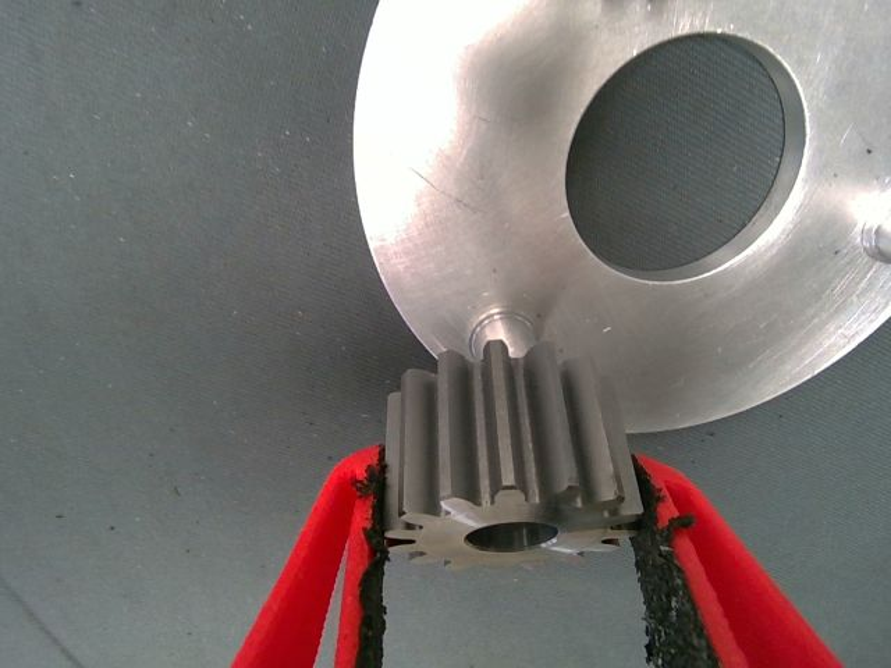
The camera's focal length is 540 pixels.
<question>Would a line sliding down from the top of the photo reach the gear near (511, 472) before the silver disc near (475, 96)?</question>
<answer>no</answer>
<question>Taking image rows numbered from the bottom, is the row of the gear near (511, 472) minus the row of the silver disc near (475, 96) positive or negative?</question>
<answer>negative</answer>
